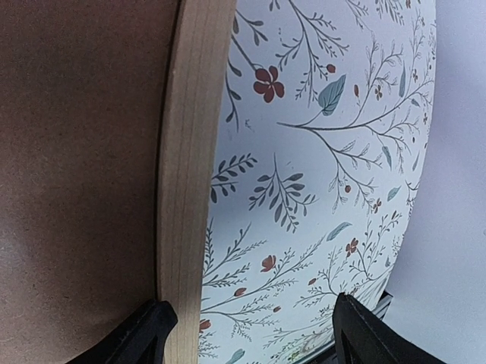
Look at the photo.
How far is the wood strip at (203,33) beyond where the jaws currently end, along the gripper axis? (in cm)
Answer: 2.2 cm
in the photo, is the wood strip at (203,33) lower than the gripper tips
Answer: no
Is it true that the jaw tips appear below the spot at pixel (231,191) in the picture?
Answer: yes
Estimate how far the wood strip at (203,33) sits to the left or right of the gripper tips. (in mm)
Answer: 14 mm to the left
